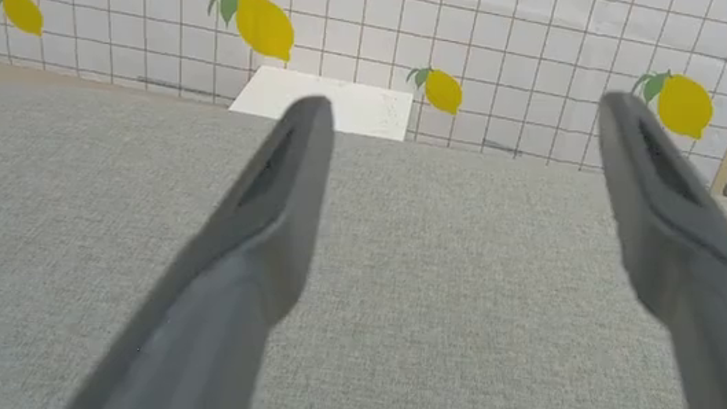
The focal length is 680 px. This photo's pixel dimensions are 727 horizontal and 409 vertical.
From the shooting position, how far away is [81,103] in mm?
442

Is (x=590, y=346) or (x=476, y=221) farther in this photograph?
(x=476, y=221)

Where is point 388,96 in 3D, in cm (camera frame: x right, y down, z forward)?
(3.4, -15.2, 94.0)

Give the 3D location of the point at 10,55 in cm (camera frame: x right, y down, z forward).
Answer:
(-53.0, -22.6, 103.5)

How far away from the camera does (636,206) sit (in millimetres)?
88

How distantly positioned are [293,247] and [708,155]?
987 millimetres

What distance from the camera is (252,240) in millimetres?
84

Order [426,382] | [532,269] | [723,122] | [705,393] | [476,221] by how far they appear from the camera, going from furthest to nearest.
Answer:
[723,122], [476,221], [532,269], [426,382], [705,393]

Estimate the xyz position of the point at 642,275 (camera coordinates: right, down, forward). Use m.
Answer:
(0.036, 0.009, 0.088)

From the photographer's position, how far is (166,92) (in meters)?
1.027

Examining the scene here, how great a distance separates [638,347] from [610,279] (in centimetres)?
4.6

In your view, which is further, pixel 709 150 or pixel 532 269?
pixel 709 150

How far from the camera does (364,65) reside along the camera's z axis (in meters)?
0.941

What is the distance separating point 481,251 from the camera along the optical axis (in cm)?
34.4

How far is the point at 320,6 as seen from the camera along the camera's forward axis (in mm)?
896

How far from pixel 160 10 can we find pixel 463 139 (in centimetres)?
47.0

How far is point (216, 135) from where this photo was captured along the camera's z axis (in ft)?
1.375

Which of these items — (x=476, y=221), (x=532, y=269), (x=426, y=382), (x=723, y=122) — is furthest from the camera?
(x=723, y=122)

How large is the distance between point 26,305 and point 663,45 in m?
0.811

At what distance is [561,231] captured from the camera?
370mm

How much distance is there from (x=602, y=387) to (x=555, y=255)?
0.270 feet

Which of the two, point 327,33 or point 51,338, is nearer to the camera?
point 51,338

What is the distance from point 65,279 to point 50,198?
0.208ft
